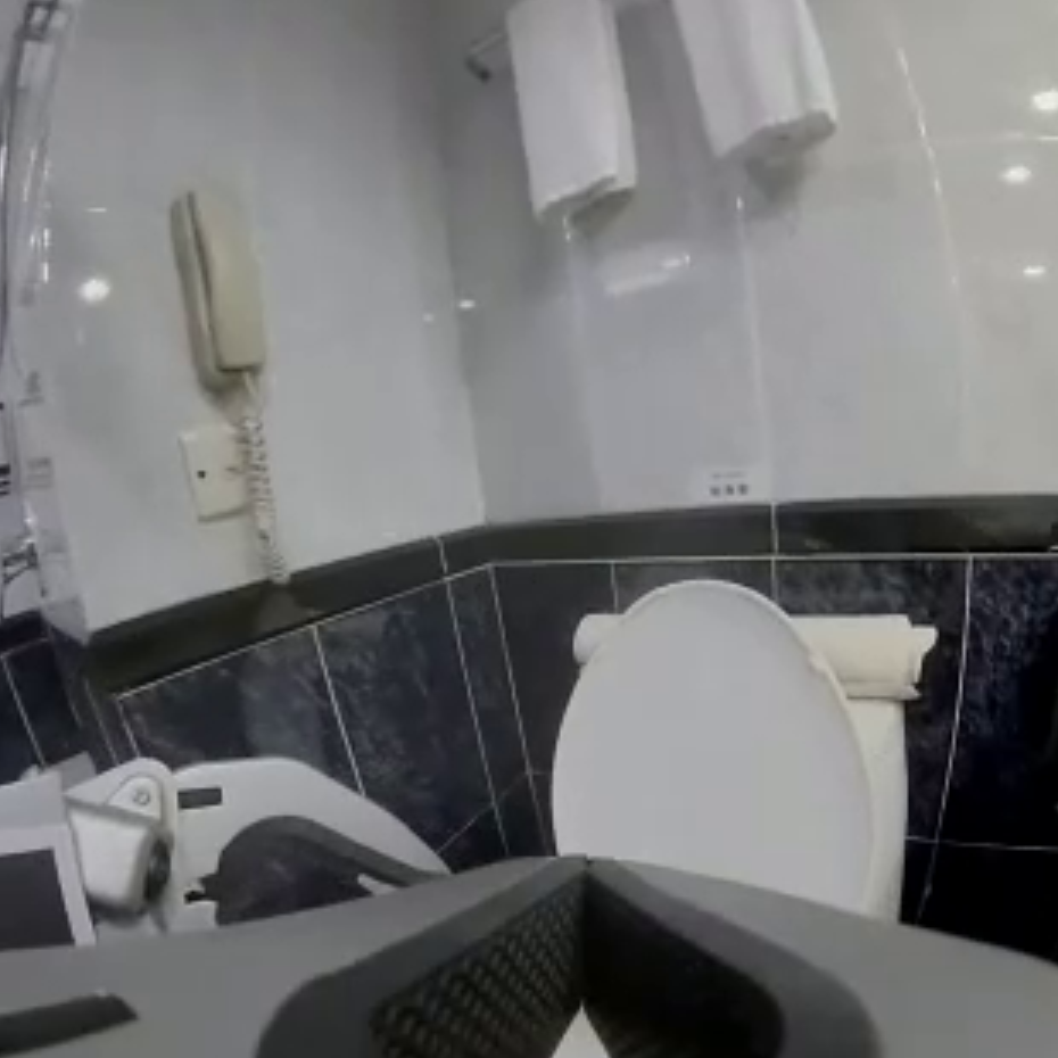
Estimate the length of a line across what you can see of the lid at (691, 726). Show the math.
Physical size ≈ 29.3 cm
Opposite edges: (572, 703), (860, 760)
Size in pixels = √((860 - 572)² + (760 - 703)²) = 294 px
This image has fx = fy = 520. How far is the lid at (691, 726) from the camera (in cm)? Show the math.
Depth = focal length · physical size / size in pixels = 520 · 29.3 / 294 = 51.8 cm
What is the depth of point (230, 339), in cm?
41.0
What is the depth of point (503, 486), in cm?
79.0
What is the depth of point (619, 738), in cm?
54.0
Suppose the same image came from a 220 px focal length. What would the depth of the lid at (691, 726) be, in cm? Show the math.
Depth = focal length · physical size / size in pixels = 220 · 29.3 / 294 = 21.9 cm
